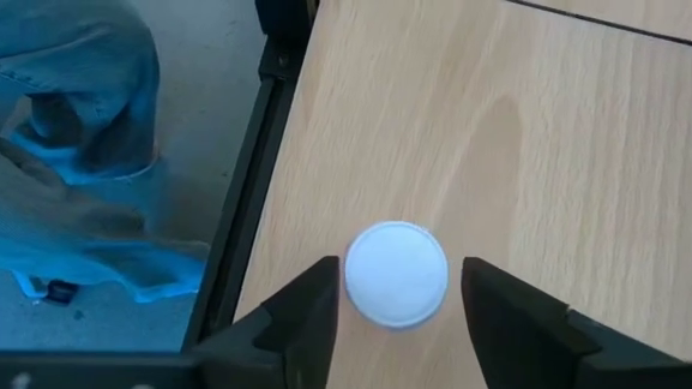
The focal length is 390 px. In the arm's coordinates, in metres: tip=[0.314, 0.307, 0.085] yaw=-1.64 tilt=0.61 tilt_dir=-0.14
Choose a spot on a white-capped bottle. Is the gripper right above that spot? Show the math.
White-capped bottle: pixel (396, 274)
Going straight down, the gripper lands at: (402, 283)
Error right in the image ≈ -0.004 m
Error up in the image ≈ 0.001 m
Image right, in the arm's axes = (cos(yaw), sin(yaw)) = (cos(-1.64), sin(-1.64)) = (-0.069, -0.998)
Image up, in the arm's axes = (-sin(yaw), cos(yaw)) = (0.998, -0.069)
Move = error right × image right + error up × image up = -0.004 × (-0.069, -0.998) + 0.001 × (0.998, -0.069) = (0.001, 0.004) m
New position = tip + move = (0.314, 0.307) + (0.001, 0.004) = (0.315, 0.311) m
Length of the move = √(0.001² + 0.004²) = 0.004 m
Lined up (within 0.02 m)? 0.004 < 0.02, so yes
